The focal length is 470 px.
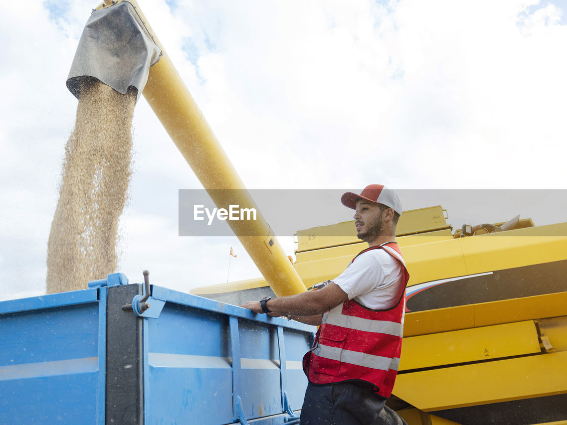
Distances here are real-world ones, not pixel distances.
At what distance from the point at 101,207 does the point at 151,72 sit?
2.74 feet

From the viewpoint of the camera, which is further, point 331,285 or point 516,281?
point 516,281

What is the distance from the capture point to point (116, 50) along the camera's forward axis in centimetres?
267

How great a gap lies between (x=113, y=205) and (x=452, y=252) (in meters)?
3.13

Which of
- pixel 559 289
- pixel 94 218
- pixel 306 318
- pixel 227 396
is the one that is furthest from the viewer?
pixel 559 289

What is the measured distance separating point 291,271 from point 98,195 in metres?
1.83

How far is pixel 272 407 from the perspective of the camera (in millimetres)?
2685

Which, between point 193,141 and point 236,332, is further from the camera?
point 193,141

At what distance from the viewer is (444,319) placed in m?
4.29

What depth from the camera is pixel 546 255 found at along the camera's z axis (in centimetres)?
421

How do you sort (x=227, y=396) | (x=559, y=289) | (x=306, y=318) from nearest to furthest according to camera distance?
(x=227, y=396) → (x=306, y=318) → (x=559, y=289)

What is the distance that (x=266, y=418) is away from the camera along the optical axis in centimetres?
253

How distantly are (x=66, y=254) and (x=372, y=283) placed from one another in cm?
155

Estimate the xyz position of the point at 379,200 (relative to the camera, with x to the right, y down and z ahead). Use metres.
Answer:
(0.51, -0.07, 2.49)

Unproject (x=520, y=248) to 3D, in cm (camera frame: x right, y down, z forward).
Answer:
(213, 32, 429)

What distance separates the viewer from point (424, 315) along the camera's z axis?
14.1 feet

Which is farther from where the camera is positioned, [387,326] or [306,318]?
[306,318]

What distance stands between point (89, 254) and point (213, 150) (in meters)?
1.03

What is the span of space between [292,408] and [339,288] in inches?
52.3

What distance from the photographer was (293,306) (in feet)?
7.50

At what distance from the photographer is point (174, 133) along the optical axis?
2.96m

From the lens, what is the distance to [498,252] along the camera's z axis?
4332mm

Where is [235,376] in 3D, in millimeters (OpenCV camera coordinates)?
(-227, 780, 2228)
